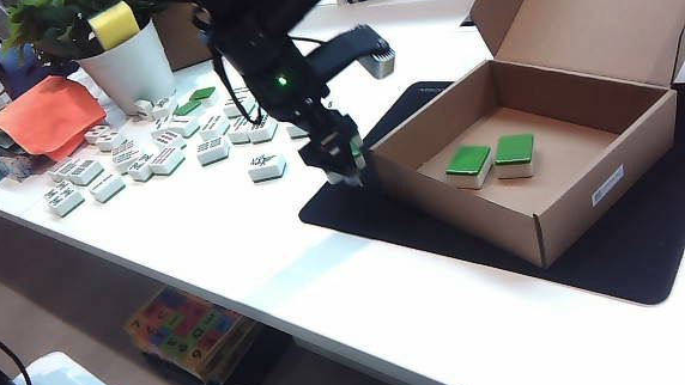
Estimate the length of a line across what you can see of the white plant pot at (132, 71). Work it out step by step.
Actual size ≈ 13.4 cm
Edge pixels: (102, 89), (164, 56)
Size in the image = √((164 - 102)² + (89 - 56)²) = 70 px
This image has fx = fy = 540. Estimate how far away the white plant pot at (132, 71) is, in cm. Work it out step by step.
Depth = focal length · actual size / size in the image = 540 · 13.4 / 70 = 103.4 cm
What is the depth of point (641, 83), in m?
0.49
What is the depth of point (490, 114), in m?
0.64
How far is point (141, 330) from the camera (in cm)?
149.6
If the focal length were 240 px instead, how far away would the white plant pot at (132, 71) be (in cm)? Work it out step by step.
Depth = focal length · actual size / size in the image = 240 · 13.4 / 70 = 45.9 cm
